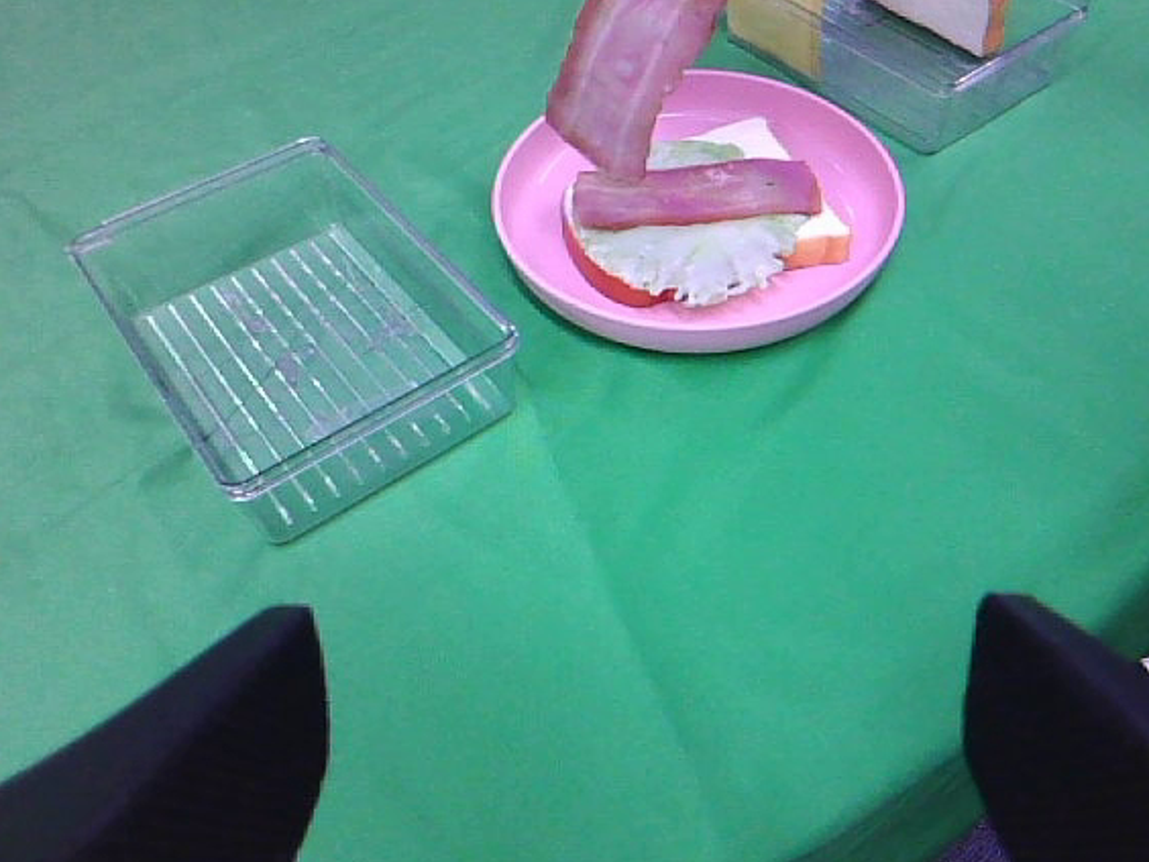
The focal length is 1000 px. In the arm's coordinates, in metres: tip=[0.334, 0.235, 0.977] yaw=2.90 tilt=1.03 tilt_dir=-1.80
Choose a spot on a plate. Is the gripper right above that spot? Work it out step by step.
Plate: at (546, 247)
Where the gripper would land: below the image
Gap right in the image ≈ -0.047 m
Gap up in the image ≈ 0.341 m
Image right, in the arm's axes = (cos(yaw), sin(yaw)) = (cos(2.90), sin(2.90)) = (-0.971, 0.239)
Image up, in the arm's axes = (-sin(yaw), cos(yaw)) = (-0.239, -0.971)
Move = gap right * image right + gap up * image up = -0.047 * (-0.971, 0.239) + 0.341 * (-0.239, -0.971) = (-0.036, -0.342) m
Goal = tip + move = (0.334, 0.235) + (-0.036, -0.342) = (0.298, -0.107) m
Length of the move = sqrt((-0.036)^2 + (-0.342)^2) = 0.344 m
Lined up (within 0.02 m)? 0.344 >= 0.02, so no
